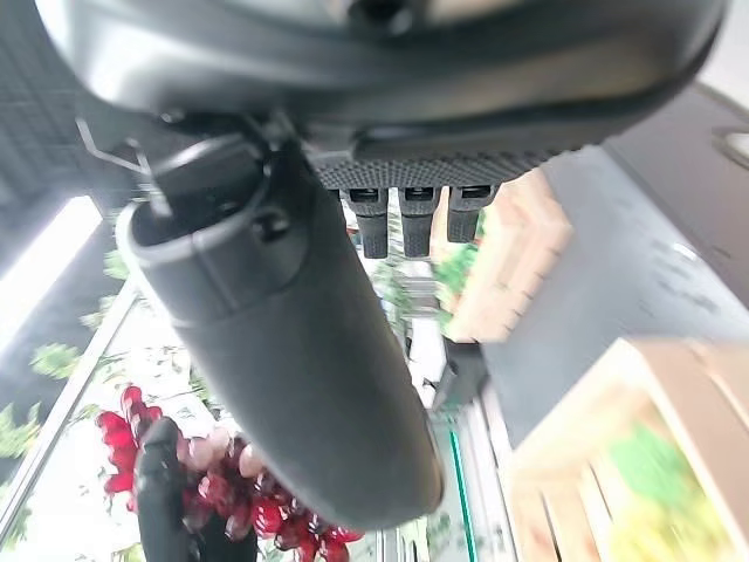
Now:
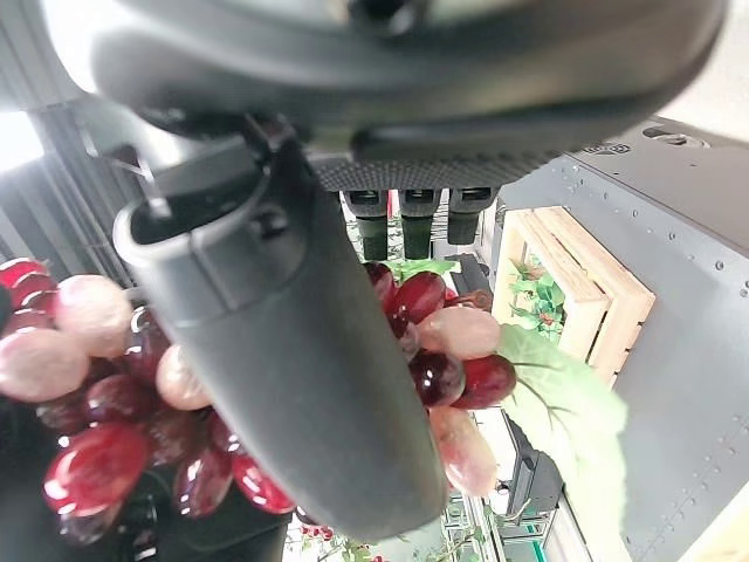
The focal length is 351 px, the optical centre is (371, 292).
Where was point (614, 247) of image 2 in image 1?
[554, 177]
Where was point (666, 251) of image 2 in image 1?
[593, 186]
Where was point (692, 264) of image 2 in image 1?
[609, 201]
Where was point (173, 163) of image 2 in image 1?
moved
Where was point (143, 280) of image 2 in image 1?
on the gripper
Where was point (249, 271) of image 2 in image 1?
on the gripper
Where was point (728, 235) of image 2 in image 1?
[645, 178]
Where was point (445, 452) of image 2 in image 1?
hidden
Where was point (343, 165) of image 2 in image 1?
on the gripper
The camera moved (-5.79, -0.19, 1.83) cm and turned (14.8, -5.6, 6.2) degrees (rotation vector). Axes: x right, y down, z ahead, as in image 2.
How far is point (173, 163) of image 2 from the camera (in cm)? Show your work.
Same point in image 1: it moved, so can't triangulate
Depth by eye ≈ 5.0 cm
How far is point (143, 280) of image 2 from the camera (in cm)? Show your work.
Same point in image 1: it moves with the camera, so can't triangulate
Depth by eye ≈ 5.2 cm
